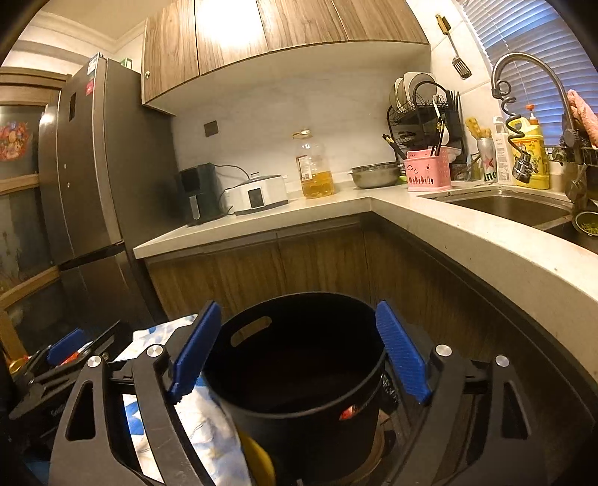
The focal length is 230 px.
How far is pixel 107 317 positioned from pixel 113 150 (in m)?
0.800

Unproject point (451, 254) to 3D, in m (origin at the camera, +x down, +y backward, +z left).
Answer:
(0.013, -0.266, -0.211)

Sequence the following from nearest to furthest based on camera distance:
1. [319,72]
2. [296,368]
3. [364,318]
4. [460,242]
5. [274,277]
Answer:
[460,242]
[364,318]
[296,368]
[274,277]
[319,72]

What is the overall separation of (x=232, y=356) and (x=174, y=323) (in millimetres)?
277

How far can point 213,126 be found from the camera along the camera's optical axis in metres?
1.215

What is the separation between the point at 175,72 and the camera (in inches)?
31.60

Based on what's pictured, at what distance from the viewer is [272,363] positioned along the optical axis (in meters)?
0.357

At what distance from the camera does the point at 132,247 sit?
82.7cm

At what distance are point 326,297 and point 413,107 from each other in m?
0.979

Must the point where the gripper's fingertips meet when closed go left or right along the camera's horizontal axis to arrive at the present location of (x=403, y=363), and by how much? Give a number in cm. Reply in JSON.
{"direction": "right", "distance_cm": 4.3}

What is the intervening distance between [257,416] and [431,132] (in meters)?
1.184

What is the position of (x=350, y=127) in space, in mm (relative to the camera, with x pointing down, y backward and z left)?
(-674, -1184, -302)

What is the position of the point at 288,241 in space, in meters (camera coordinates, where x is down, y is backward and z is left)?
(-0.011, -0.801, 0.030)

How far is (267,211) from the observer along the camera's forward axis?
0.912 meters

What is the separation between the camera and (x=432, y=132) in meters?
0.871

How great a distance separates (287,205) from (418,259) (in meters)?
0.638

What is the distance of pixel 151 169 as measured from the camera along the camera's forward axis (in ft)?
3.299

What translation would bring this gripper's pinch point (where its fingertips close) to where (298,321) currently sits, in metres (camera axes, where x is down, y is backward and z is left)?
(0.089, -0.237, -0.001)

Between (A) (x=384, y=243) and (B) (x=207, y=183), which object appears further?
(B) (x=207, y=183)

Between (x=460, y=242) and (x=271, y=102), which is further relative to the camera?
(x=271, y=102)

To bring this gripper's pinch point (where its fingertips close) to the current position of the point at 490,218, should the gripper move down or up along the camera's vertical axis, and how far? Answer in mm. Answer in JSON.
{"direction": "up", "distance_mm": 76}

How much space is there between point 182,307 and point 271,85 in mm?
1297

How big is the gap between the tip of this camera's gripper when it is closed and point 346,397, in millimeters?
104

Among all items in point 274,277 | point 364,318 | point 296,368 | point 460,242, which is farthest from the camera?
point 274,277

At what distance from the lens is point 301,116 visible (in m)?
1.182

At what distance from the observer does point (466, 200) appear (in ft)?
1.820

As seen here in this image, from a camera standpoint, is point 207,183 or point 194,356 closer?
point 194,356
